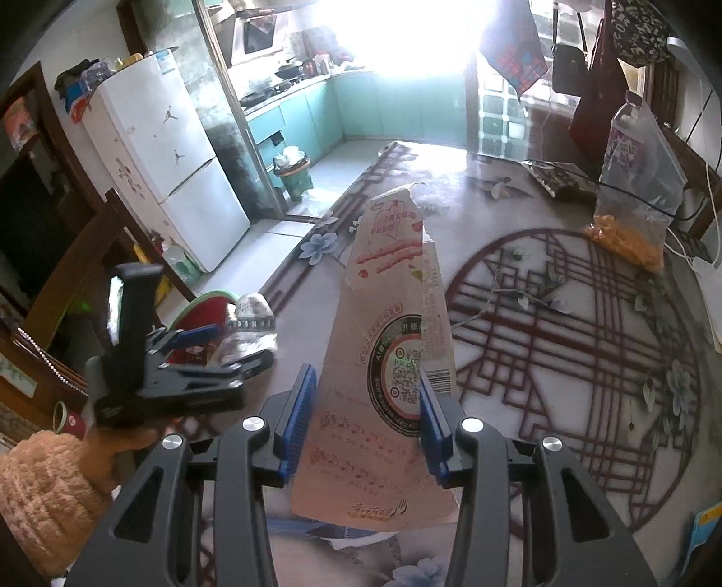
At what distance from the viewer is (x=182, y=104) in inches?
38.79

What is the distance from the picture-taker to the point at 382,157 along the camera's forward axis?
0.544 m

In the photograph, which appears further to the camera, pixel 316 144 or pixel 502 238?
pixel 316 144

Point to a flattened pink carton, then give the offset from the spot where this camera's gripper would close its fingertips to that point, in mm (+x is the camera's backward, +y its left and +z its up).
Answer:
(393, 343), offset (23, -11, 21)

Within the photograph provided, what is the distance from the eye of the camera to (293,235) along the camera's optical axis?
65.56 inches

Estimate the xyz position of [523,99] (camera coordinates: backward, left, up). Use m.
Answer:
(-0.649, -0.567, 0.723)

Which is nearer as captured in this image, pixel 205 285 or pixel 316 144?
pixel 205 285

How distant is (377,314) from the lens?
115 millimetres

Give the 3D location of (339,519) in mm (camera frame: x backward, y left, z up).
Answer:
(-90, 9, -90)

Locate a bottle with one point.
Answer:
(625, 131)

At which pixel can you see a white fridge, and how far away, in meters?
(167,167), 1.091 meters

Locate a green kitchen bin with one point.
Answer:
[296, 176]

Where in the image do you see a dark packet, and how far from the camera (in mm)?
(560, 179), 370 mm

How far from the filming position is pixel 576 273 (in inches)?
11.50

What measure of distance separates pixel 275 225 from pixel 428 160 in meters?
1.482

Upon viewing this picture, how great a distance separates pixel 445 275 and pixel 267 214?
5.930 ft

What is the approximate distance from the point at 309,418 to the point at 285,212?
193.3 centimetres

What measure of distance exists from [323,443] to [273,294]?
0.293 m

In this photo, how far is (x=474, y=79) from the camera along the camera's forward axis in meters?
0.672

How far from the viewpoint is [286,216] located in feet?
5.910

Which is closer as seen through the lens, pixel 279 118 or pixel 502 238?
pixel 502 238

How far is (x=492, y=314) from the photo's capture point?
0.939 feet
